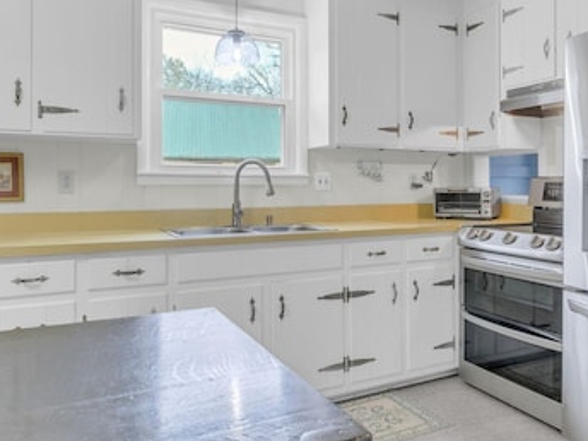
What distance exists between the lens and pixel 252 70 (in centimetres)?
331

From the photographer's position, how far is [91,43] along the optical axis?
255 centimetres

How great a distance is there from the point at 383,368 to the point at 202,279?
115cm

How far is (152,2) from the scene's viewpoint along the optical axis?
3.02m

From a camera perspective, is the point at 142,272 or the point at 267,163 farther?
the point at 267,163

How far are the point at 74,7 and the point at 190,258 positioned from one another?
1.29m

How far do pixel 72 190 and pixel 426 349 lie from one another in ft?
6.94

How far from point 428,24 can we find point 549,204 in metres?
1.38

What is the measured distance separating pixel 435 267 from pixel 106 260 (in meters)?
1.77

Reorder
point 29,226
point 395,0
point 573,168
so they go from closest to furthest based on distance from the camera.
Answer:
point 573,168 < point 29,226 < point 395,0

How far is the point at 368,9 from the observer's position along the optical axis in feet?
10.4

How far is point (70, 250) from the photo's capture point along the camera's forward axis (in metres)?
2.29

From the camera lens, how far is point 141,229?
9.62ft

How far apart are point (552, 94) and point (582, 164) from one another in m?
0.80

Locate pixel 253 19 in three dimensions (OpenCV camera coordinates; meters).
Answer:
(-0.25, -1.26, 3.28)

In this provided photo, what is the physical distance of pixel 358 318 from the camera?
2.89 metres

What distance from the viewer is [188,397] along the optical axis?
83cm

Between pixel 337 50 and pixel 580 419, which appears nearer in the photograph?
pixel 580 419

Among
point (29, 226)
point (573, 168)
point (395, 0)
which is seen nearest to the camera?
point (573, 168)

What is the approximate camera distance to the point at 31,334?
3.82ft

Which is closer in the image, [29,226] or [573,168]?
[573,168]

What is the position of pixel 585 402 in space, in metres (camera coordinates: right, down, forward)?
(1.22, 0.76, 2.22)

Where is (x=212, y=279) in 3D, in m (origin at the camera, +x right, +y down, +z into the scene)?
(-0.38, 0.27, 2.56)
